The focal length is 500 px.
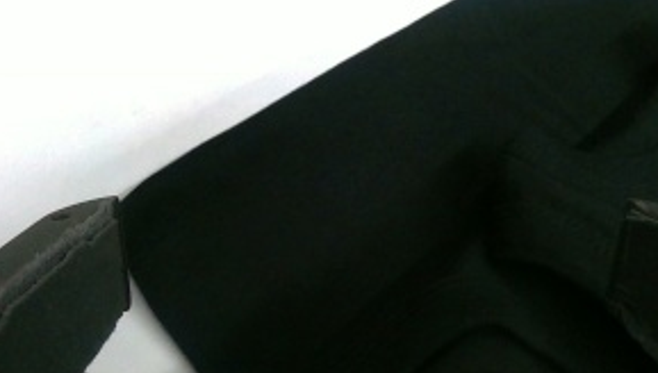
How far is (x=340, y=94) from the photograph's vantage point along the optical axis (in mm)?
193

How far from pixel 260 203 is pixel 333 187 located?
0.088 ft

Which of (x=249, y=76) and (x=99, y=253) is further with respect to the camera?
(x=249, y=76)

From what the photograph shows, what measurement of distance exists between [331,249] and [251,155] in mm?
42

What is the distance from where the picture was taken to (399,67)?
0.208 meters

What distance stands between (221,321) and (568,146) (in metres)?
0.156

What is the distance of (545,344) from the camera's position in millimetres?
165

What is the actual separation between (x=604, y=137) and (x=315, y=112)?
129 mm

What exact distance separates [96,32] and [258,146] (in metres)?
0.080

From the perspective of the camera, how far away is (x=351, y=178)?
6.99 inches

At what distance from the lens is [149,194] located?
152 millimetres

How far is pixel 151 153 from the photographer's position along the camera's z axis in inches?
6.66

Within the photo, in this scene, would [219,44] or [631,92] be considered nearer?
[219,44]

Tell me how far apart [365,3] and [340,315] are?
14.6 centimetres

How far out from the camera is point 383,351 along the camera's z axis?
153 mm

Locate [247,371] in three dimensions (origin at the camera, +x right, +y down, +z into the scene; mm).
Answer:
(-23, 53, 141)

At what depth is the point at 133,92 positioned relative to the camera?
179mm

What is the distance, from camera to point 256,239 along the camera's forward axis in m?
0.158

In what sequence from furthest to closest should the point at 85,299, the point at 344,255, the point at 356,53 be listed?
the point at 356,53 > the point at 344,255 > the point at 85,299

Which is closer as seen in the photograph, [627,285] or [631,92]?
[627,285]

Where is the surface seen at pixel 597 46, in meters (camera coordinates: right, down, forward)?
(0.134, -0.070, 0.246)

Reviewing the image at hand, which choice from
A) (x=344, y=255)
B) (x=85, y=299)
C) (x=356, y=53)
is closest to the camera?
(x=85, y=299)

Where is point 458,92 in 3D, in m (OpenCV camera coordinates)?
(0.055, -0.040, 0.210)
